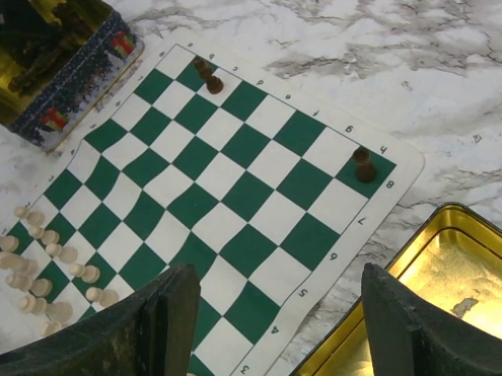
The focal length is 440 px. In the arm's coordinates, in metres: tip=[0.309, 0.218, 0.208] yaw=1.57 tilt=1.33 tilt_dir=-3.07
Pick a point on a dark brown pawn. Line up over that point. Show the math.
Dark brown pawn: at (361, 156)
Spot straight below the gripper: (364, 353)
Offset right in the picture ~ 0.014 m
Offset up in the picture ~ 0.143 m
Picture right, in the arm's axes = (cos(yaw), sin(yaw)) = (cos(1.57), sin(1.57)) = (0.001, 1.000)
Picture up, in the arm's axes = (-sin(yaw), cos(yaw)) = (-1.000, 0.001)
Move = offset right * picture right + offset up * picture up = 0.014 * (0.001, 1.000) + 0.143 * (-1.000, 0.001) = (-0.143, 0.014) m
Target = tip + move = (0.309, 0.218) + (-0.143, 0.014) = (0.166, 0.232) m
Length of the move = sqrt((-0.143)**2 + 0.014**2) = 0.144 m
Lined up before the move (within 0.02 m)? 0.144 >= 0.02, so no
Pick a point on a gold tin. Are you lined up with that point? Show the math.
Gold tin: at (465, 266)
Spot straight below the gripper: (364, 353)
Offset right in the picture ~ 0.078 m
Offset up in the picture ~ 0.055 m
Picture right, in the arm's axes = (cos(yaw), sin(yaw)) = (cos(1.57), sin(1.57)) = (0.001, 1.000)
Picture up, in the arm's axes = (-sin(yaw), cos(yaw)) = (-1.000, 0.001)
Move = offset right * picture right + offset up * picture up = 0.078 * (0.001, 1.000) + 0.055 * (-1.000, 0.001) = (-0.055, 0.078) m
Target = tip + move = (0.309, 0.218) + (-0.055, 0.078) = (0.254, 0.296) m
Length of the move = sqrt((-0.055)**2 + 0.078**2) = 0.095 m
Lined up (within 0.02 m)? 0.095 >= 0.02, so no
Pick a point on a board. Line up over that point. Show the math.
Board: at (206, 181)
Spot straight below the gripper: (364, 353)
Offset right in the picture ~ -0.134 m
Offset up in the picture ~ 0.159 m
Picture right, in the arm's axes = (cos(yaw), sin(yaw)) = (cos(1.57), sin(1.57)) = (0.001, 1.000)
Picture up, in the arm's axes = (-sin(yaw), cos(yaw)) = (-1.000, 0.001)
Move = offset right * picture right + offset up * picture up = -0.134 * (0.001, 1.000) + 0.159 * (-1.000, 0.001) = (-0.159, -0.134) m
Target = tip + move = (0.309, 0.218) + (-0.159, -0.134) = (0.150, 0.084) m
Length of the move = sqrt((-0.159)**2 + (-0.134)**2) = 0.208 m
Lined up before the move (within 0.02 m)? 0.208 >= 0.02, so no
